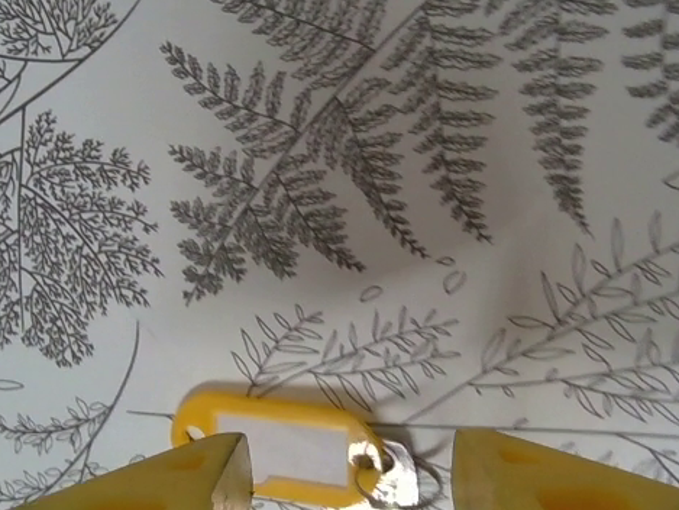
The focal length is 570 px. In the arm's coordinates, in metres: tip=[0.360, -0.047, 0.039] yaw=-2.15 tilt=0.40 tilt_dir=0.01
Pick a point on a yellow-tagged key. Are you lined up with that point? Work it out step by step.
Yellow-tagged key: at (297, 452)
Where the gripper would land: (378, 396)
Gap right in the picture ≈ -0.018 m
Gap up in the picture ≈ -0.014 m
Picture right, in the arm's axes = (cos(yaw), sin(yaw)) = (cos(-2.15), sin(-2.15)) = (-0.547, -0.837)
Picture up, in the arm's axes = (-sin(yaw), cos(yaw)) = (0.837, -0.547)
Move = gap right * picture right + gap up * picture up = -0.018 * (-0.547, -0.837) + (-0.014) * (0.837, -0.547) = (-0.002, 0.023) m
Goal = tip + move = (0.360, -0.047) + (-0.002, 0.023) = (0.358, -0.024) m
Distance to move = sqrt((-0.002)^2 + 0.023^2) = 0.023 m
Lined up (within 0.02 m)? 0.023 >= 0.02, so no
